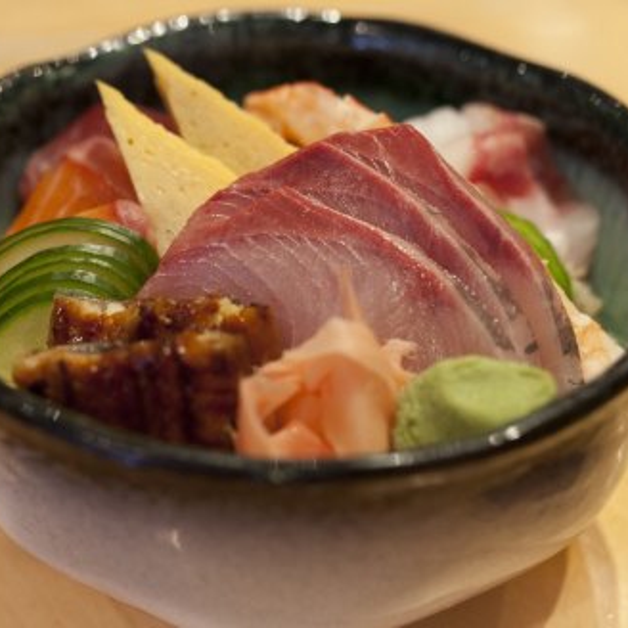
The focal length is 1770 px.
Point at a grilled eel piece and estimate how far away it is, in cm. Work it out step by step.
Position in the image: (152, 364)
Endpoints: (18, 362), (274, 357)
Apparent span = √((274 - 18)² + (362 - 357)²) = 256 px
True span ≈ 4.6 cm
Depth = focal length · true span / apparent span = 1770 · 4.6 / 256 = 31.8 cm
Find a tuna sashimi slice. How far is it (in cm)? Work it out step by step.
Position in the image: (309, 276)
Endpoints: (179, 242), (500, 353)
Apparent span = √((500 - 179)² + (353 - 242)²) = 340 px
True span ≈ 6.5 cm
Depth = focal length · true span / apparent span = 1770 · 6.5 / 340 = 33.8 cm
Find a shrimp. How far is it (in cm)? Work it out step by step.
Position in the image: (311, 112)
Endpoints: (244, 104), (391, 121)
Apparent span = √((391 - 244)² + (121 - 104)²) = 148 px
True span ≈ 3.4 cm
Depth = focal length · true span / apparent span = 1770 · 3.4 / 148 = 40.7 cm
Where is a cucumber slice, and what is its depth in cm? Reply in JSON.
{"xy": [62, 238], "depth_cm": 37.1}
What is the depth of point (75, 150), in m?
0.40
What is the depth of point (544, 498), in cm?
31.6
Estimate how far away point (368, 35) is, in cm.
43.2
